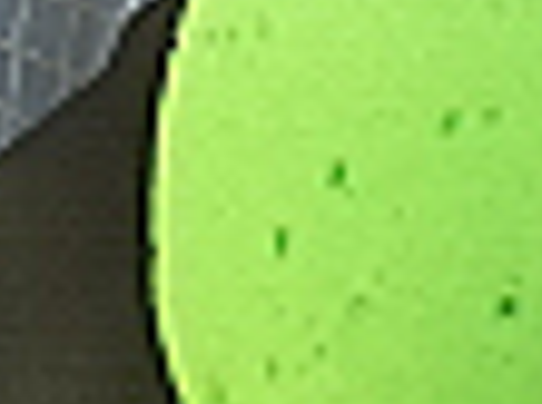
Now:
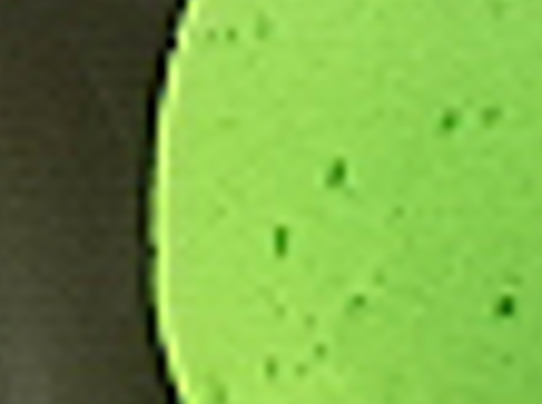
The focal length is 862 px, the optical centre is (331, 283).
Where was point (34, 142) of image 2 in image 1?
[99, 305]
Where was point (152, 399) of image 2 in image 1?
out of view
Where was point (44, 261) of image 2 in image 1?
out of view
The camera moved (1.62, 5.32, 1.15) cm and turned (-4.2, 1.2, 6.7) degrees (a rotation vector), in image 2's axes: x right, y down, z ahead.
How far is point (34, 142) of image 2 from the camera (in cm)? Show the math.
Same point in image 1: (99, 305)
Lens distortion: small
With the camera's turn undone = (99, 305) rotated by (4.2, -1.2, -6.7) degrees = (80, 270)
Disparity in y = 270 - 142 = 128 px
Pixels from centre = 270 - 283 = -13 px
Depth = (focal length * move down - pixels from centre * move ahead) / disparity = (862 * 5.32 - (-13) * 1.15) / 128 = (4585.84 - (-14.95)) / 128 = 4600.79 / 128 = 35.9 cm
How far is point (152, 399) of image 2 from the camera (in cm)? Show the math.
Same point in image 1: out of view, so can't triangulate
Estimated depth ~ 35.7 cm
